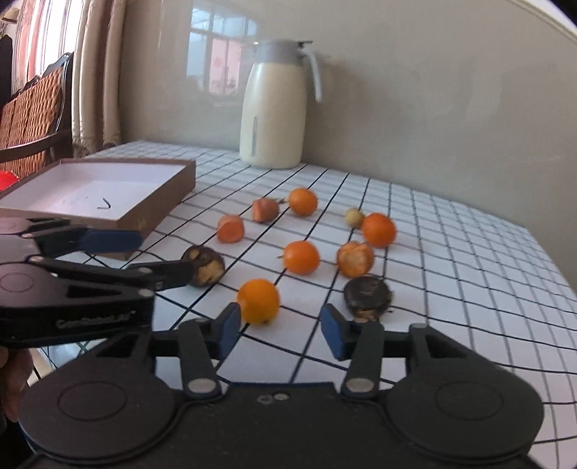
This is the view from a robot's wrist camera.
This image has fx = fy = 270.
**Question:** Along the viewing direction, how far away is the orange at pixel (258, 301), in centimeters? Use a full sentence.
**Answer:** From where the picture was taken, the orange at pixel (258, 301) is about 18.6 centimetres away.

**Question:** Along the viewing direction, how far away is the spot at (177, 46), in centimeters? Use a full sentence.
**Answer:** From where the picture was taken, the spot at (177, 46) is about 56.9 centimetres away.

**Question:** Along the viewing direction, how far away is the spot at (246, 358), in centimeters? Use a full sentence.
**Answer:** From where the picture was taken, the spot at (246, 358) is about 16.9 centimetres away.

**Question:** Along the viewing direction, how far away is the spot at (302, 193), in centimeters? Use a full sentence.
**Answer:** From where the picture was taken, the spot at (302, 193) is about 35.0 centimetres away.

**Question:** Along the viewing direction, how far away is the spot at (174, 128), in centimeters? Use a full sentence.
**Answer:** From where the picture was taken, the spot at (174, 128) is about 69.6 centimetres away.

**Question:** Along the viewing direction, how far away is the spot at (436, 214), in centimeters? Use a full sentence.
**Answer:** From where the picture was taken, the spot at (436, 214) is about 42.6 centimetres away.

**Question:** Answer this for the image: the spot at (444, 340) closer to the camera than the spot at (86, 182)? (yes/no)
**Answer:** Yes

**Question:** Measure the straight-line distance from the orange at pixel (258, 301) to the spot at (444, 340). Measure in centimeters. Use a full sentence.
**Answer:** A straight line from the orange at pixel (258, 301) to the spot at (444, 340) would be 13.3 centimetres long.

